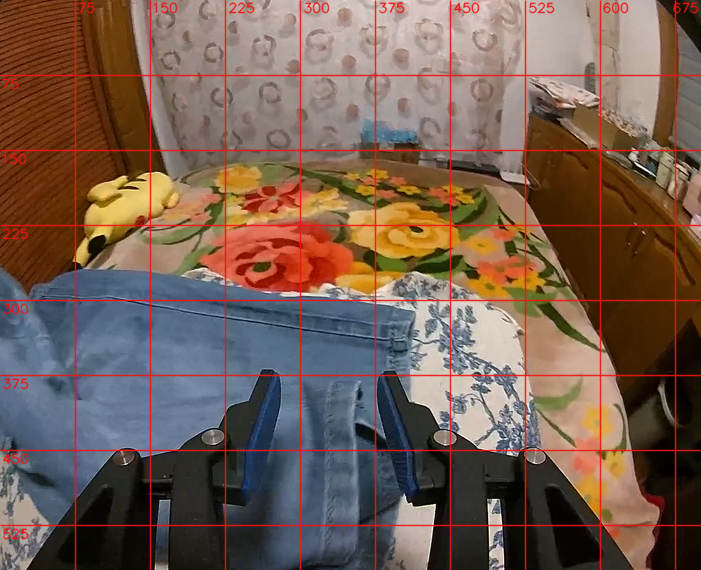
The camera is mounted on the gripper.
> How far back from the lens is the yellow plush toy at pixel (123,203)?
The yellow plush toy at pixel (123,203) sits about 30.1 in away.
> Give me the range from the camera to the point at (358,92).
The point at (358,92) sits about 59.7 in away.
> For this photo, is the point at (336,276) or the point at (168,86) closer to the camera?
Going with the point at (336,276).
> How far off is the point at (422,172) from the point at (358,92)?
Approximately 30.3 in.
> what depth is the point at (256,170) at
Maybe 46.0 in.
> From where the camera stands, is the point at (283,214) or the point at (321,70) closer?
That would be the point at (283,214).
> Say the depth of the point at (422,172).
Estimated at 45.3 in.
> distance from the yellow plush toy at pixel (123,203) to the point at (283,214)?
Approximately 20.7 in.
